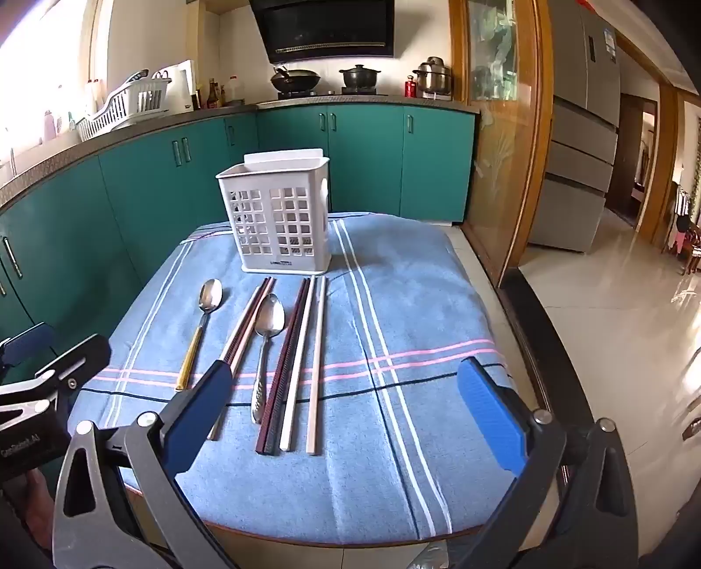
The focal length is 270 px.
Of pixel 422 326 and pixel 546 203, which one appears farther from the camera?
pixel 546 203

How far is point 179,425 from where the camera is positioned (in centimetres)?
6.3

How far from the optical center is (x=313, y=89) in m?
1.560

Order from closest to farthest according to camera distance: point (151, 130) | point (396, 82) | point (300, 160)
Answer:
point (300, 160) < point (151, 130) < point (396, 82)

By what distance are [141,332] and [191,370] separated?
0.125m

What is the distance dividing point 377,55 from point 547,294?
6.087 ft

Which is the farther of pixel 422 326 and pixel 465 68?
pixel 465 68

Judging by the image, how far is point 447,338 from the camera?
0.289 meters

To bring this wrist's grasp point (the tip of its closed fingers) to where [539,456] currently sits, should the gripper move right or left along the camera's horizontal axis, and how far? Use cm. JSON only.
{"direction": "right", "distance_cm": 4.9}

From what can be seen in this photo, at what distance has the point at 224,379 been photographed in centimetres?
9.7

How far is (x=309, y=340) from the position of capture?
29.6 centimetres

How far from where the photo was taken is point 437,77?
130.5 cm

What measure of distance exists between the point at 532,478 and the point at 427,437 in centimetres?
18.2

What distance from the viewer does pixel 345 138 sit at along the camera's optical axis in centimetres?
136.7

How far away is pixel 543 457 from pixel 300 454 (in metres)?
0.197

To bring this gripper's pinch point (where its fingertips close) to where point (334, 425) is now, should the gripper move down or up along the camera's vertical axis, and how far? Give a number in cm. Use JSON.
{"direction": "down", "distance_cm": 8.7}

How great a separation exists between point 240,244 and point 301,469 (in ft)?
1.031

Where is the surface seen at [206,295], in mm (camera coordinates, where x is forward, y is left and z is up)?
(339, 195, -15)

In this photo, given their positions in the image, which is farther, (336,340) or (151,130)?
(151,130)

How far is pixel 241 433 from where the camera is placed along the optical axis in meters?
0.204

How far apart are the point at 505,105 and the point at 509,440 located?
139.7cm

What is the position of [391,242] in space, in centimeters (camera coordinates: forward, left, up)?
(45.0, -7.7, 7.1)

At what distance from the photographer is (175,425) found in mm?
61

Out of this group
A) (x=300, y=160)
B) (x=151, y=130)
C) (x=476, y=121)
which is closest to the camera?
(x=300, y=160)

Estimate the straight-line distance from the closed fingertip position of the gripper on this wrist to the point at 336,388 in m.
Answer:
0.132

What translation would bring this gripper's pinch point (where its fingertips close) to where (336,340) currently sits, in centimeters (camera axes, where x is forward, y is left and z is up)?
(16.6, 1.2, -2.5)

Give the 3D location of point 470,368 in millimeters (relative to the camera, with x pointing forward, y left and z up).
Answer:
(97, -50, -34)
